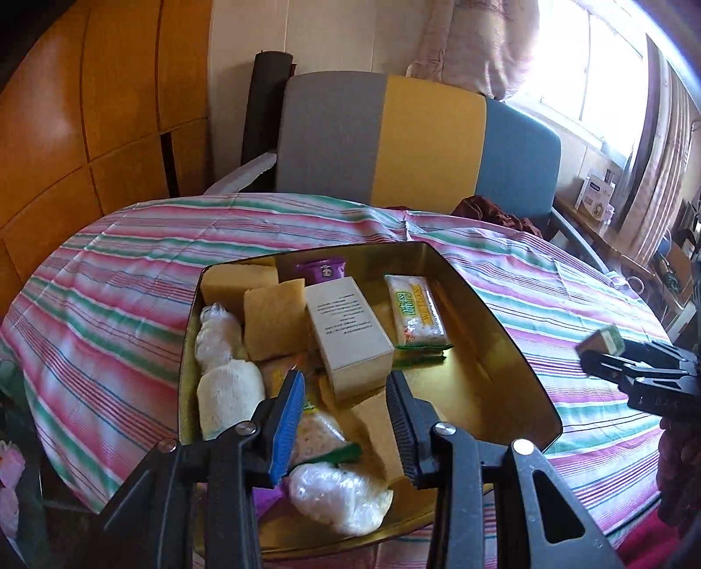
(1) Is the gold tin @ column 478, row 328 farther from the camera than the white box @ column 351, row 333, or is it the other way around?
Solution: gold tin
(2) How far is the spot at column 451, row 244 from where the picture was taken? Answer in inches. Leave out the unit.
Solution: 17.2
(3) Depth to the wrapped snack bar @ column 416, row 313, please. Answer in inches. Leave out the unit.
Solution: 10.4
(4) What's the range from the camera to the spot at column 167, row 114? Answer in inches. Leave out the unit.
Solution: 28.7
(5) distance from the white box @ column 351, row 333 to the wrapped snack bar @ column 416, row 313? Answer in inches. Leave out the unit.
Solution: 3.5
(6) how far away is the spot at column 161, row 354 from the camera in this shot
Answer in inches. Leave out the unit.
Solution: 9.5
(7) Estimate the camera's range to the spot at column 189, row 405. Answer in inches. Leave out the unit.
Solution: 6.5
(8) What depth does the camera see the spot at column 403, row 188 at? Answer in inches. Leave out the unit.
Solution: 35.3
